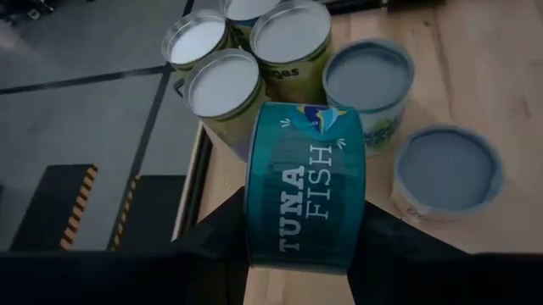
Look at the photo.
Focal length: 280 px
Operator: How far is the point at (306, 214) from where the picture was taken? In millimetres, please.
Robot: That's 77 mm.
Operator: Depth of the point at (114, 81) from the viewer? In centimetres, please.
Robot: Roughly 205.2 cm from the viewpoint.
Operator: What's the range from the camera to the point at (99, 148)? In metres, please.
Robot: Roughly 1.808 m from the viewpoint.
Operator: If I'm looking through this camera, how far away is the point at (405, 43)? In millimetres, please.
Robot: 470 mm, roughly.
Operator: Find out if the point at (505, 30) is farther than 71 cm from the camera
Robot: no
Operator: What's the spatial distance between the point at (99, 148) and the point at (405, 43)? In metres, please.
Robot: Somewhere around 1.928 m.
